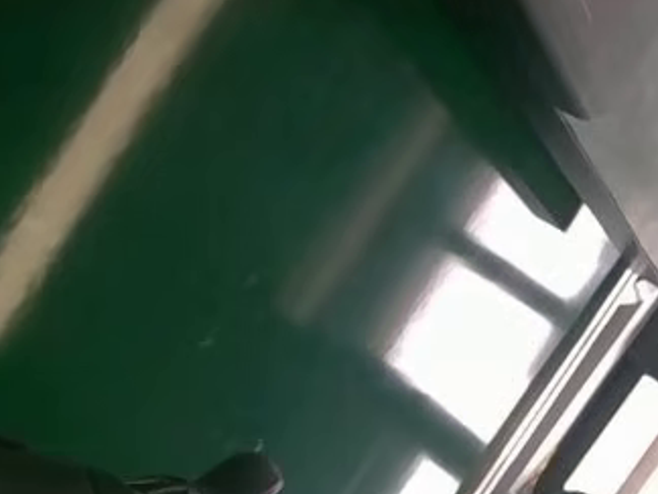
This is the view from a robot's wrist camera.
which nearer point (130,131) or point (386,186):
point (130,131)
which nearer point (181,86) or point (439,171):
point (181,86)
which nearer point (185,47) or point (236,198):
point (185,47)
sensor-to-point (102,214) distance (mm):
293
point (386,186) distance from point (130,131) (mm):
137
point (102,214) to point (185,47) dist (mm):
61
